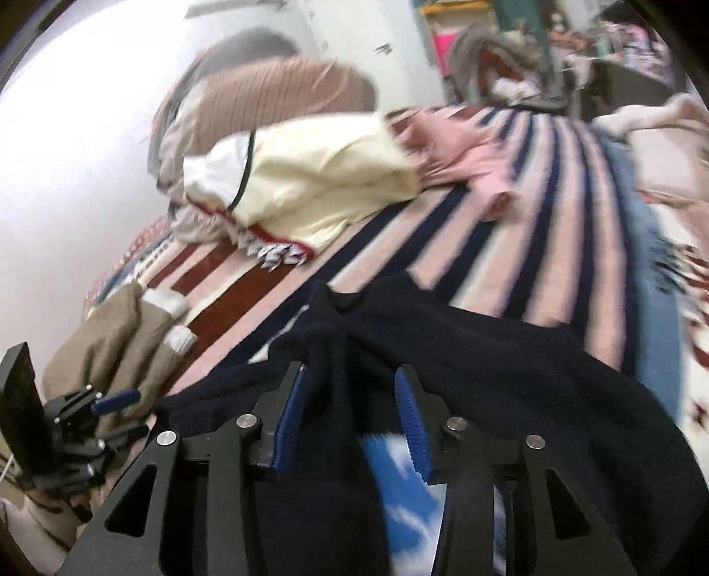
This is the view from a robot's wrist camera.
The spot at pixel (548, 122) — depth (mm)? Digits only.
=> 528
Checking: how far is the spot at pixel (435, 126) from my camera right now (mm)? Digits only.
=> 360
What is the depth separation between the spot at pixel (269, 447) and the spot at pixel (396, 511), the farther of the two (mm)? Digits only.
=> 63
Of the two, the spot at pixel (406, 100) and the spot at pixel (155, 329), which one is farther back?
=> spot at pixel (406, 100)
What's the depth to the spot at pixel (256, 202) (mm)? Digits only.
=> 346
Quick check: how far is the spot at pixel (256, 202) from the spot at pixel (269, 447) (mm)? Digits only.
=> 346
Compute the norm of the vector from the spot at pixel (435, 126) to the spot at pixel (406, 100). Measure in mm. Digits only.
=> 2628
